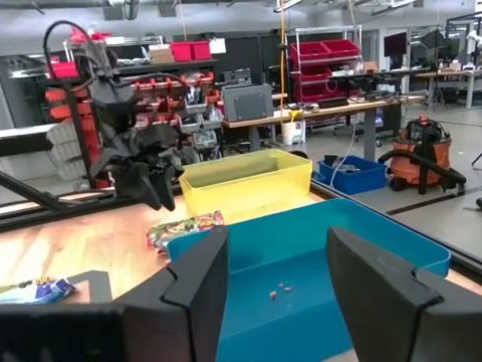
[request] Would a 4.6 centimeters advance of the TCP along its approach vector fall short of the blue tray at <289, 328>? True or false?
[reply] true
[request] Find the gripper displacement, left-right and up-down in the camera view, that aligns it with the blue tray at <289, 328>.
[reply] Slide 2.4 centimeters to the right and 15.0 centimeters down.
